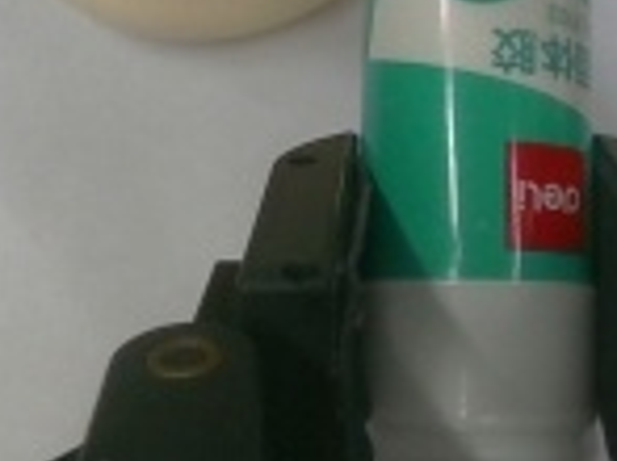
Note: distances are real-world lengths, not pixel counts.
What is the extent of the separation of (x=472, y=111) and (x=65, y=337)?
0.459ft

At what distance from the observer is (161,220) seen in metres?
0.21

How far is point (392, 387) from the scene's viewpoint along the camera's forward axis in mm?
89

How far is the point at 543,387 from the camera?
0.280ft

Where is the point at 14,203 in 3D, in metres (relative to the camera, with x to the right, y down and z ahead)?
(-0.066, -0.007, 0.212)

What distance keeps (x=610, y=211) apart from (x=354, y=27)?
141 mm

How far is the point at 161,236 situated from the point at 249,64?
0.05 metres

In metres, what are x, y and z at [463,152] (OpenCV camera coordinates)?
(0.015, -0.008, 0.087)

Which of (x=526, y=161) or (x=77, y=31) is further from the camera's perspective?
(x=77, y=31)

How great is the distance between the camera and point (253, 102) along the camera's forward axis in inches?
8.48

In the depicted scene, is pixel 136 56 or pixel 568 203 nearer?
pixel 568 203

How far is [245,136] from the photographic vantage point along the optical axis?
0.21 m

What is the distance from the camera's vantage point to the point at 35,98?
21.8 cm

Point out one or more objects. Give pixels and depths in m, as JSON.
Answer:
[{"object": "glue stick", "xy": [480, 60], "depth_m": 0.087}]

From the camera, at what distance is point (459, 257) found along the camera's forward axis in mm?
87

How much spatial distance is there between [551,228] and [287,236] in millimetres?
26

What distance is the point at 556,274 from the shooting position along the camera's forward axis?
0.286 feet
